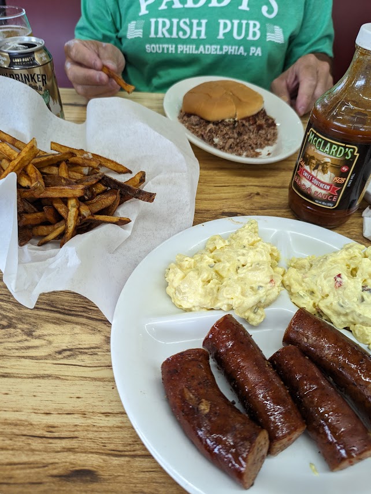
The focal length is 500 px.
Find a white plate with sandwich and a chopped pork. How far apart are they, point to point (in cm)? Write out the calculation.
White plate with sandwich: at (263, 103), depth: about 65.1 cm
Chopped pork: at (234, 133), depth: about 61.4 cm
Difference in the image plane: about 6.3 cm
Depth difference = 65.1 - 61.4 = 3.7 cm
Total distance = sqrt(difference in the image plane^2 + depth difference^2) = sqrt(6.3^2 + 3.7^2) = 7.3 cm
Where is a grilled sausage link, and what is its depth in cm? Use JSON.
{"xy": [213, 416], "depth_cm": 35.9}
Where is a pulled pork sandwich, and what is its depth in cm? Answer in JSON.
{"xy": [228, 117], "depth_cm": 61.8}
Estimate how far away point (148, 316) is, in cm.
43.1
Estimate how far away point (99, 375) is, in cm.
41.1
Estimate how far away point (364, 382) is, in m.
0.38
